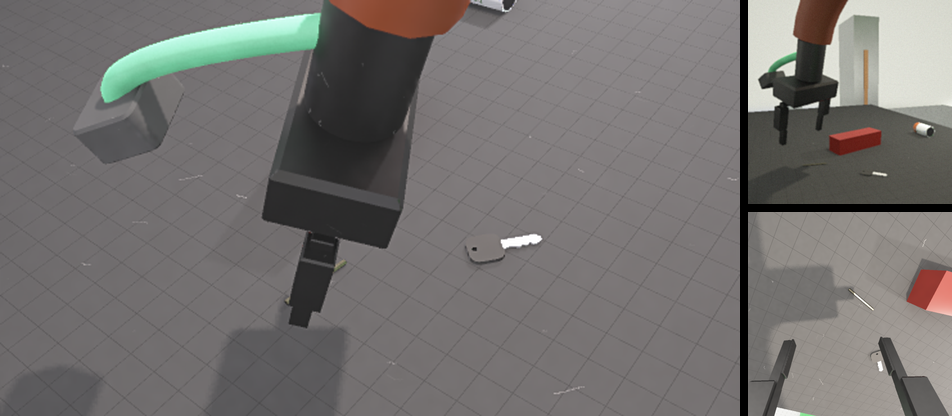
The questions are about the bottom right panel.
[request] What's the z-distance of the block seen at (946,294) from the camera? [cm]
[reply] Somewhere near 16 cm.
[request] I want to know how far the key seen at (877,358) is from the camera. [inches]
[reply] Its depth is about 9 in.
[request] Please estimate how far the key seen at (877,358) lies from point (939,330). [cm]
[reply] About 12 cm, straight-line.
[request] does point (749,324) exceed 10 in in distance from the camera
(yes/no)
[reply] no
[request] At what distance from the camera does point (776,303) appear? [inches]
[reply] The depth is 6 in.
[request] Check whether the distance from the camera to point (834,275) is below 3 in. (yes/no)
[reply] no
